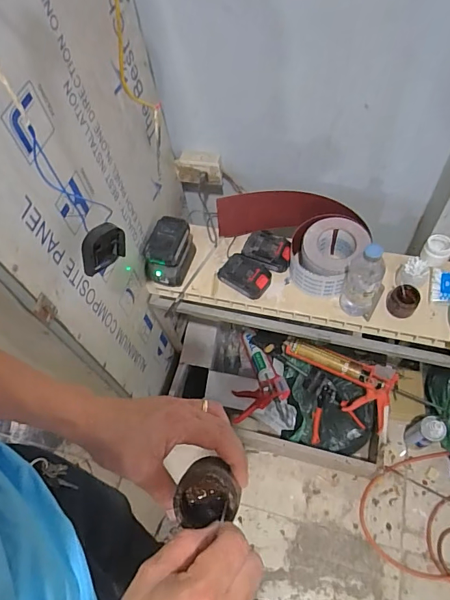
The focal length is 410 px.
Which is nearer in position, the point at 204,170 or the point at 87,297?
the point at 87,297

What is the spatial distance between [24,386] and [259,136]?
80.8cm

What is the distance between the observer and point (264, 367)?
1206 mm

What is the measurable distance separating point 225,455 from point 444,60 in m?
0.78

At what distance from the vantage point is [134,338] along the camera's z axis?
983 mm

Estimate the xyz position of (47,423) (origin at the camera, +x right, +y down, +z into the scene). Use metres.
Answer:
(-0.157, 0.109, 0.364)

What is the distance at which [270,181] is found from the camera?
1045 millimetres

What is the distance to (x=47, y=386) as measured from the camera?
36.6 centimetres

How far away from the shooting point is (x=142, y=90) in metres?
0.83

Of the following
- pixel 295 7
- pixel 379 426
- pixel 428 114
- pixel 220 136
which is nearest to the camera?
pixel 295 7

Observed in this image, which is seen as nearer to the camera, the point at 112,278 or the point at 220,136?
the point at 112,278

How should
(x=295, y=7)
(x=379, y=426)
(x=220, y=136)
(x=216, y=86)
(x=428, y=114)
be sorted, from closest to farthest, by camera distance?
1. (x=295, y=7)
2. (x=428, y=114)
3. (x=216, y=86)
4. (x=220, y=136)
5. (x=379, y=426)

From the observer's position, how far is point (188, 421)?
37.3 cm

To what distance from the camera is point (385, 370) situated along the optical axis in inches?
46.14

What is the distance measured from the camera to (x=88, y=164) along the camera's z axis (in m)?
0.69

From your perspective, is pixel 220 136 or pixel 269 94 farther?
pixel 220 136

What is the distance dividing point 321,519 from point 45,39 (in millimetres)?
1235

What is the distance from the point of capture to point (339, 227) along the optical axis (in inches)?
35.31

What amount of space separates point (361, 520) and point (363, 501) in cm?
5.0

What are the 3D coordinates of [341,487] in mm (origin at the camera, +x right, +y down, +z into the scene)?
(335, 542, 1190)

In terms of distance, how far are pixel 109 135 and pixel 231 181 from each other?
15.49 inches

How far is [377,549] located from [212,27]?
51.30 inches

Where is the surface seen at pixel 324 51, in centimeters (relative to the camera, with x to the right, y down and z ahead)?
(19.0, -47.3, 78.5)
